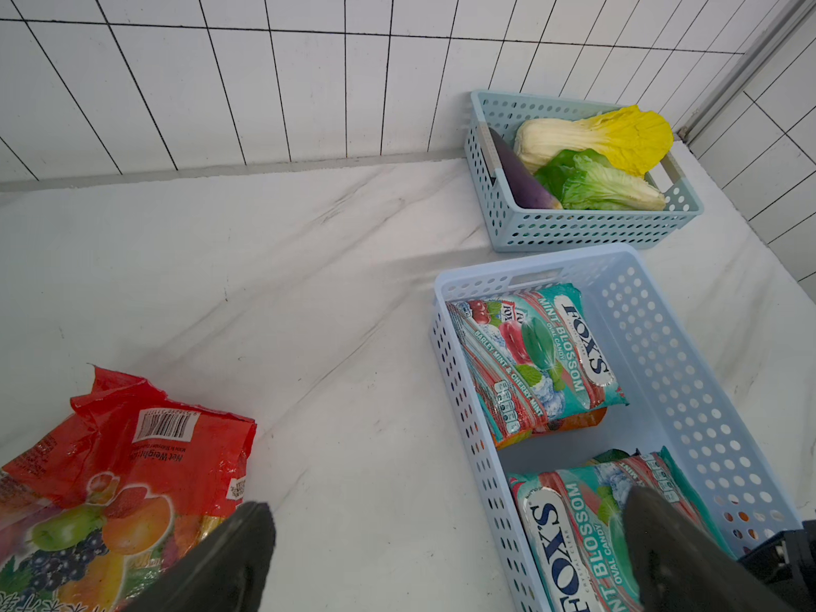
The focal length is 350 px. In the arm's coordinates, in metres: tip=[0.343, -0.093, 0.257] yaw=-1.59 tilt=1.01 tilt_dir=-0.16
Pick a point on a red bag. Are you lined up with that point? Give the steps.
Red bag: pixel (116, 476)
Where the gripper would land if lowered straight down: (364, 525)
Offset right in the picture ≈ -0.177 m
Offset up in the picture ≈ 0.027 m
Picture right, in the arm's axes = (cos(yaw), sin(yaw)) = (cos(-1.59), sin(-1.59)) = (-0.019, -1.000)
Picture up, in the arm's axes = (-sin(yaw), cos(yaw)) = (1.000, -0.019)
Move = offset right × picture right + offset up × picture up = -0.177 × (-0.019, -1.000) + 0.027 × (1.000, -0.019) = (0.030, 0.176) m
Target = tip + move = (0.343, -0.093) + (0.030, 0.176) = (0.373, 0.083) m
Distance to move = √(0.030² + 0.176²) = 0.179 m
Lined up (within 0.02 m)? 0.179 ≥ 0.02, so no
